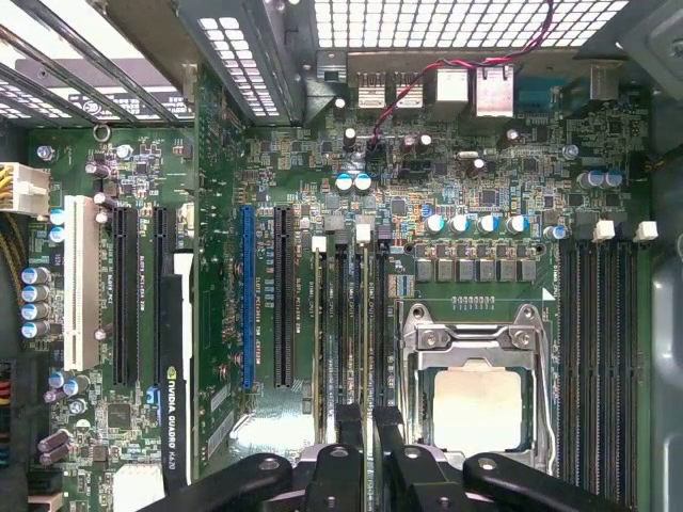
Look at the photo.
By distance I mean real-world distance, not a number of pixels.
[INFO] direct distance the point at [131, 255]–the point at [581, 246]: 22.3cm
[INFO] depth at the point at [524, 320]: 21.3cm
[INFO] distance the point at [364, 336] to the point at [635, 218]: 15.1cm
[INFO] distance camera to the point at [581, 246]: 20.4cm
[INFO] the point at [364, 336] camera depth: 21.4cm
